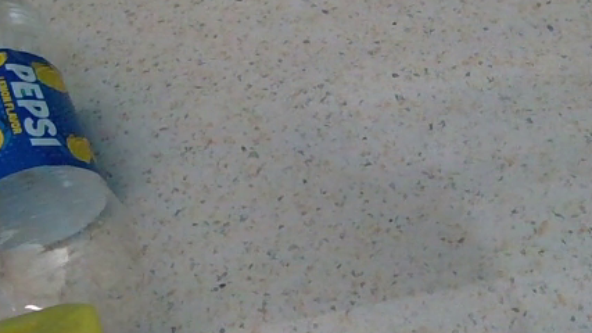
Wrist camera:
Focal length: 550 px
If this photo were flipped vertically, would the small bottle @ 46,228 appear on the right or left side of the gripper?
Left

To centre the small bottle @ 46,228 in the photo, should the camera be panned left or right?
Left

